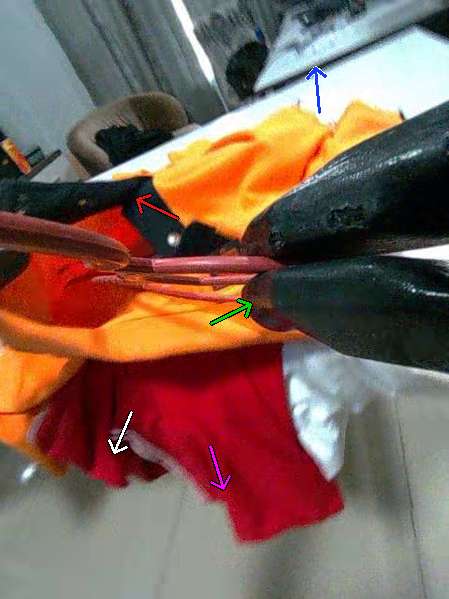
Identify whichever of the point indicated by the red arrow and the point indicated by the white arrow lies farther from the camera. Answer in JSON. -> {"estimate": "point indicated by the white arrow"}
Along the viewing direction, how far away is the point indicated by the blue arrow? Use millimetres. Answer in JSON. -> {"estimate_mm": 851}
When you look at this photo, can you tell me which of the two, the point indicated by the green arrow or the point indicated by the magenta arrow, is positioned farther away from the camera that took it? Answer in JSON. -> {"estimate": "point indicated by the magenta arrow"}
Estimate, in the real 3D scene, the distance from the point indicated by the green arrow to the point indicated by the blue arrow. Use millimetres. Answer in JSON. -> {"estimate_mm": 951}
